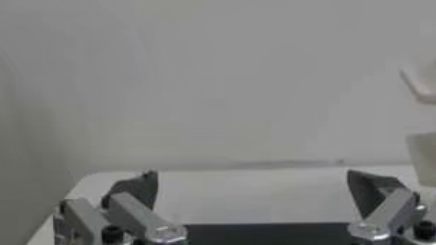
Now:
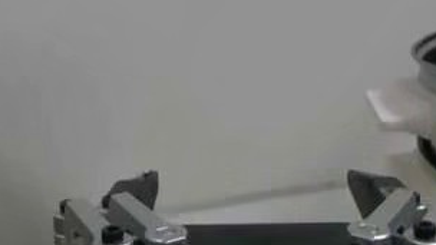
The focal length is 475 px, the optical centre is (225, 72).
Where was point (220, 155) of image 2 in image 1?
[235, 118]
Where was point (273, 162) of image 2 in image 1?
[287, 133]
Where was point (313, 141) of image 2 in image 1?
[329, 117]
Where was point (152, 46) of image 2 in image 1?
[184, 2]
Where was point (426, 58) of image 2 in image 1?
out of view
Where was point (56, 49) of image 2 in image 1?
out of view
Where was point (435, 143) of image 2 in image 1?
out of view
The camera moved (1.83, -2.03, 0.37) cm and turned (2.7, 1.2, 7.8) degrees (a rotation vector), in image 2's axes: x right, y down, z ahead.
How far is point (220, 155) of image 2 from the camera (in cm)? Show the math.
Match in image 1: (235, 118)
Lens distortion: small
Corrected for the turn = (235, 118) rotated by (-2.7, -1.2, -7.8) degrees = (233, 140)
Shift in y = 140 - 155 = -15 px
Pixels from centre = 140 - 72 = 68 px
Depth = (focal length · move down - pixels from centre · move ahead) / shift = (475 · (-2.03) - 68 · 0.37) / (-15) = (-964.25 - 25.16) / (-15) = -989.41 / (-15) = 66.0 cm
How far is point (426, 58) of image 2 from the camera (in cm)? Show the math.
Match in image 1: out of view, so can't triangulate
Depth ≈ 35.4 cm
